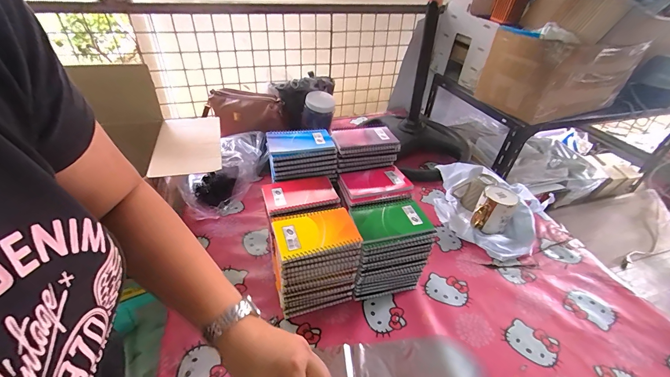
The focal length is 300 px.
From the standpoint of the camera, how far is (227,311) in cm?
32.7

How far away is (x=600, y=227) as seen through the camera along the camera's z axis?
1.145 metres

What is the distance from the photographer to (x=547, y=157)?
1.101 meters

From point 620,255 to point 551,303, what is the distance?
0.824 metres

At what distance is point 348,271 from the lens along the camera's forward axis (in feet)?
1.728

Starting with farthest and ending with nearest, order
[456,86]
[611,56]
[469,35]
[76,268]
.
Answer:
[456,86]
[469,35]
[611,56]
[76,268]

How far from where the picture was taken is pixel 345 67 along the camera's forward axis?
1.131 meters

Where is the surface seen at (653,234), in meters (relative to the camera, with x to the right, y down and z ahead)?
(1.183, 0.171, 1.132)

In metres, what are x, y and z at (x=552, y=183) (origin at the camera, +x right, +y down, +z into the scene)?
(0.765, -0.018, 1.073)

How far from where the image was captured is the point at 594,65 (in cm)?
81.7

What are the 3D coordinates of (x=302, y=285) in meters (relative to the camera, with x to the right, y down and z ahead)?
(-0.055, 0.164, 0.513)

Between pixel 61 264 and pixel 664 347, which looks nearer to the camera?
pixel 61 264

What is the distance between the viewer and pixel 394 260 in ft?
1.762

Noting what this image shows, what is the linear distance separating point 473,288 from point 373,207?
273 millimetres

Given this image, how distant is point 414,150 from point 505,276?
19.48 inches

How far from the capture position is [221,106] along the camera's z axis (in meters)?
0.958

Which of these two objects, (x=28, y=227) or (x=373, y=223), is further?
(x=373, y=223)

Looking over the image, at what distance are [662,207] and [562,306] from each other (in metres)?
1.121

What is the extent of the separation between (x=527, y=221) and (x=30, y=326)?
84.2 cm

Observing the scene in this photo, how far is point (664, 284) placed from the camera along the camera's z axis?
106.7 cm

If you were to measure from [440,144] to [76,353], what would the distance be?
3.256 feet

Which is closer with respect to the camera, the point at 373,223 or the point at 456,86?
the point at 373,223

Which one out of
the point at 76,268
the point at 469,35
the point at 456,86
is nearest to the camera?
the point at 76,268
